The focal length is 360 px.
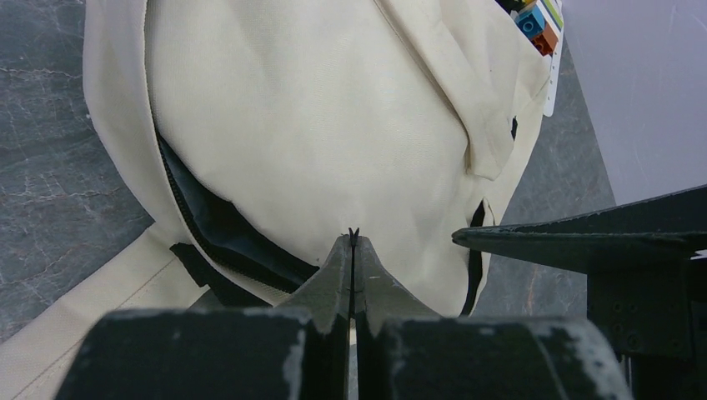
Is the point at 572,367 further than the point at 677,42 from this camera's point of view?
No

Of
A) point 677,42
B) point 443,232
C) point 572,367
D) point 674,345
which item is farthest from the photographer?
point 677,42

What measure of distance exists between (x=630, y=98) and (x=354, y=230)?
0.64m

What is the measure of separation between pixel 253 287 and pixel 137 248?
0.07m

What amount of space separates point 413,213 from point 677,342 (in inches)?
5.32

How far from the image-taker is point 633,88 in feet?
1.97

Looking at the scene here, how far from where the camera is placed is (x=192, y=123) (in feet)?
0.54

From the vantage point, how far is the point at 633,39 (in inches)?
23.45

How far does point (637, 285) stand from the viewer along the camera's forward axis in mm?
162

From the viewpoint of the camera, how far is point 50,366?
0.564 ft

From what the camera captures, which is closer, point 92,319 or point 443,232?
point 92,319

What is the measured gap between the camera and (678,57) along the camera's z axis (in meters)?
0.56

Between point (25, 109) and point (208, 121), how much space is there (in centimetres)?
10.6

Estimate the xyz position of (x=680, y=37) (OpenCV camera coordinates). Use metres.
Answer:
(0.495, -0.252, 0.551)

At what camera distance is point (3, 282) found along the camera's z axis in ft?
0.56

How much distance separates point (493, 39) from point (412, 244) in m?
0.18

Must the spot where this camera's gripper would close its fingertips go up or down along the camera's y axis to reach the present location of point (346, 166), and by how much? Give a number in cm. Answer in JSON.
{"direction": "up", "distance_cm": 3.8}

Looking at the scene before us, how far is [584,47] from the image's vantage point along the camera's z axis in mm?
652

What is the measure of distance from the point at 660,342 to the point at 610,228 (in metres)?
0.05

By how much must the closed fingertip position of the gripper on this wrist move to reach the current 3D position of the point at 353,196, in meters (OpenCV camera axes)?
(-0.001, -0.021, 0.056)

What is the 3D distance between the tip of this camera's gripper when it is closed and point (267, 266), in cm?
6.2

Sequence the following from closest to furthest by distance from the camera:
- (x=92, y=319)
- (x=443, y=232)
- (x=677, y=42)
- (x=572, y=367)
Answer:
(x=572, y=367) → (x=92, y=319) → (x=443, y=232) → (x=677, y=42)

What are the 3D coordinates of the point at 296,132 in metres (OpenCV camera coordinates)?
(-0.034, -0.037, 0.192)

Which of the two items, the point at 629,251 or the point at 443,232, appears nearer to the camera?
the point at 629,251

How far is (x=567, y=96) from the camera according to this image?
23.26 inches

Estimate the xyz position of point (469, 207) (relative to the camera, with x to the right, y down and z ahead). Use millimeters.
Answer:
(81, 5, 264)

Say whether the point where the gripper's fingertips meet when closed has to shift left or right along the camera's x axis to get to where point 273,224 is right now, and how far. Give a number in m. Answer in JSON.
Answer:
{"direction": "left", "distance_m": 0.042}
